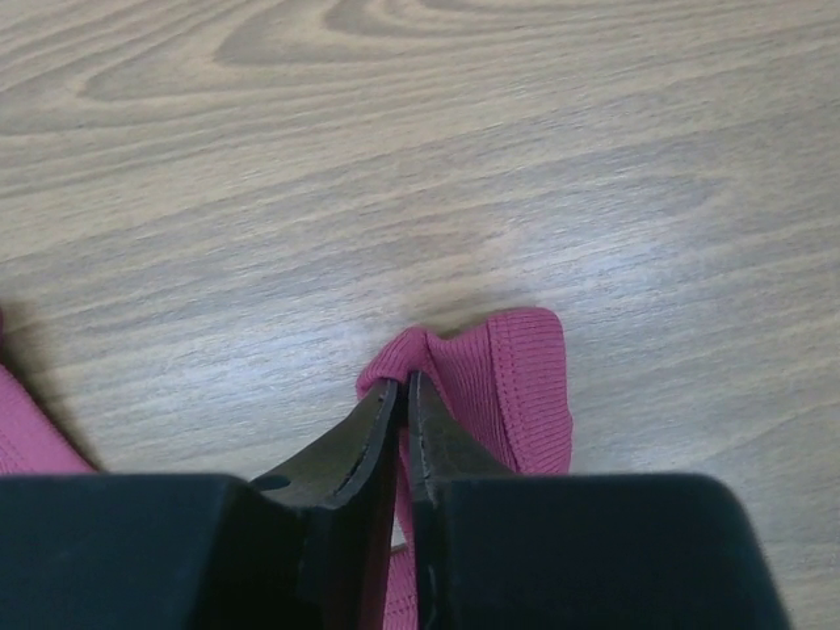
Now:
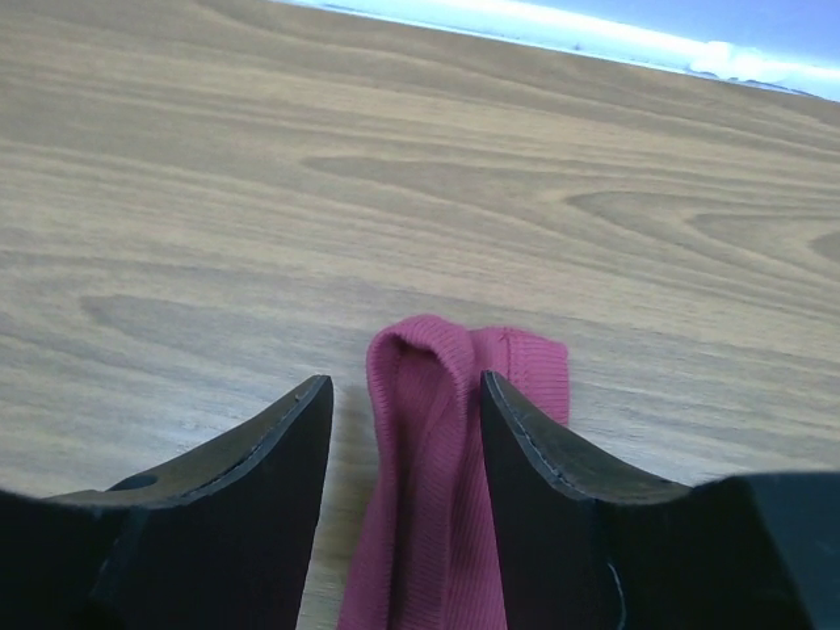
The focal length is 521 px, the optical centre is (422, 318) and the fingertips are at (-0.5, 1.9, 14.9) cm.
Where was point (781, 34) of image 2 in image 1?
out of view
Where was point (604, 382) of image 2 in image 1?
[60, 311]
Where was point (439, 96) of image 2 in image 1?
out of view
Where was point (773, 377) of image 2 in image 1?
[215, 231]
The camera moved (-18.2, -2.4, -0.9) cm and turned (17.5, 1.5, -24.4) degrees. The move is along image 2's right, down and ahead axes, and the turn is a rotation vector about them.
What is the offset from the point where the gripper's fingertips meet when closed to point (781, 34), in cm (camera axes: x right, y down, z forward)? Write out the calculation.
Match in image 1: out of view, so can't triangulate
Estimated depth ≈ 20.4 cm
Right of the camera ≈ 14.3 cm
Down from the camera ≈ -11.3 cm
Offset = (right, down, depth) − fingertips = (14.3, -11.3, 20.4) − (-0.5, 1.9, 14.9) = (14.8, -13.2, 5.5) cm
Would the fingertips close on that exact spot? no
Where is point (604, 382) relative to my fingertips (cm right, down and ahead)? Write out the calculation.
Match in image 1: (60, 311)
Lens distortion: small
Corrected for the turn = (60, 311) rotated by (-17.5, -1.5, 24.4) degrees = (43, 312)
Shift in x = 43 − 604 = -561 px
Pixels from centre = 43 − 422 = -379 px
Depth = (focal length × move right − pixels from centre × move ahead) ÷ shift = (521 × (-18.2) − (-379) × (-0.9)) ÷ (-561) = (-9482.2 − 341.1) ÷ (-561) = -9823.3 ÷ (-561) = 17.5 cm
Right of the camera = (x − centre x) × depth ÷ focal length = (604 − 422) × 17.5 ÷ 521 = 6.1 cm
Down from the camera = (y − centre y) × depth ÷ focal length = (382 − 318) × 17.5 ÷ 521 = 2.1 cm
Offset = (right, down, depth) − fingertips = (6.1, 2.1, 17.5) − (-0.5, 1.9, 14.9) = (6.6, 0.2, 2.6) cm
Would the fingertips close on that exact spot? no
